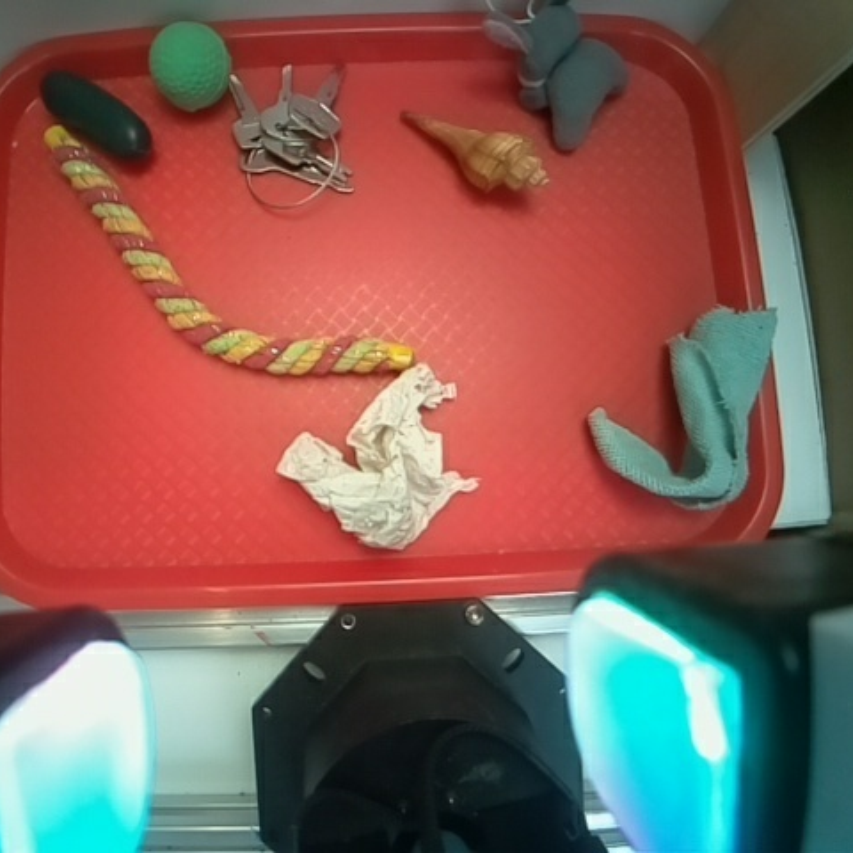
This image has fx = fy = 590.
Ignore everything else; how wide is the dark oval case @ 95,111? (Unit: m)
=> ~0.027 meters.
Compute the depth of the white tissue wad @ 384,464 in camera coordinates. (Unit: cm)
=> ~30.7 centimeters.
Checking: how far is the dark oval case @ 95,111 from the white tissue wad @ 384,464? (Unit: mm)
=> ~253 millimeters.
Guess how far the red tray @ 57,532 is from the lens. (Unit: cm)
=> ~31.3 centimeters.
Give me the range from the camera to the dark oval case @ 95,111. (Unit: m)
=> ~0.313 meters.
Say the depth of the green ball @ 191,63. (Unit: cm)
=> ~30.6 centimeters.
